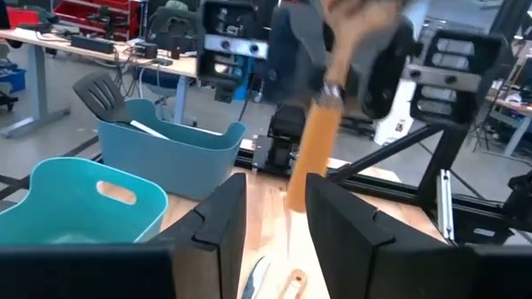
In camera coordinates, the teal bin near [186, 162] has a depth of 0.51 m.
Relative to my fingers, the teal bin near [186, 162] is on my left.
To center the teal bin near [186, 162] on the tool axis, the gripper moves 0.12 m to the left and 0.16 m down.
